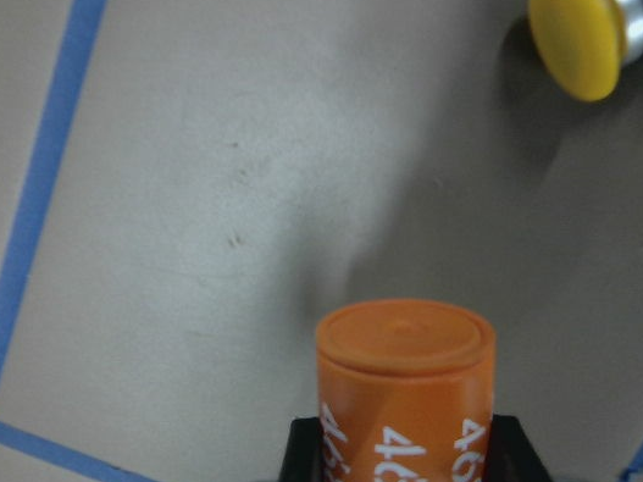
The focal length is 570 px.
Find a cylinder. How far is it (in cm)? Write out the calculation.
Position in the image: (405, 366)
Edge pixels: (320, 418), (491, 418)
Span in pixels = 491 - 320 = 171 px
Real span ≈ 4.2 cm
Distance from the camera = focal length * real span / span in pixels = 570 * 4.2 / 171 = 14.0 cm
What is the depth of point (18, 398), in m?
0.213
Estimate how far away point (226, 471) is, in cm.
22.1
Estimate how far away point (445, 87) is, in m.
0.180
